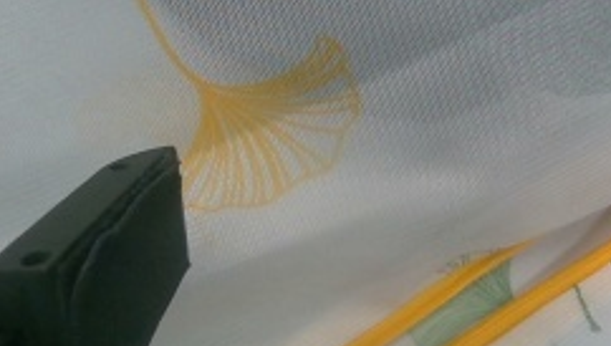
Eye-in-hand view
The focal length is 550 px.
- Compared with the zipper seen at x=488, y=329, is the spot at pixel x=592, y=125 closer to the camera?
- No
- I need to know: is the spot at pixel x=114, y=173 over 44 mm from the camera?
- Yes
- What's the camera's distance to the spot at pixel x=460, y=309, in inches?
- Roughly 6.0 in
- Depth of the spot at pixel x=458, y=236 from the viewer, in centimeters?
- Roughly 16.0 cm
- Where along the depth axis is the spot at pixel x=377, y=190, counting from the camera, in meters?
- Roughly 0.160 m
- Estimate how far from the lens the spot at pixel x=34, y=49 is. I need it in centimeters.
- Roughly 15.5 cm
